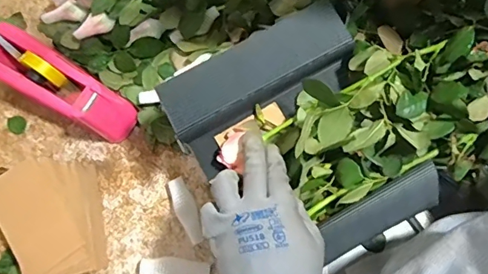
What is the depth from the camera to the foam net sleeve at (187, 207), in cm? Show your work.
Opposite edges: (174, 179), (199, 243)
Real size parallel to the image plane: about 9.1 cm
Size in the image = sqrt((199 - 174)^2 + (243 - 179)^2) = 69 px
Focal length: about 460 px
Depth = focal length * real size / size in the image = 460 * 9.1 / 69 = 60.7 cm
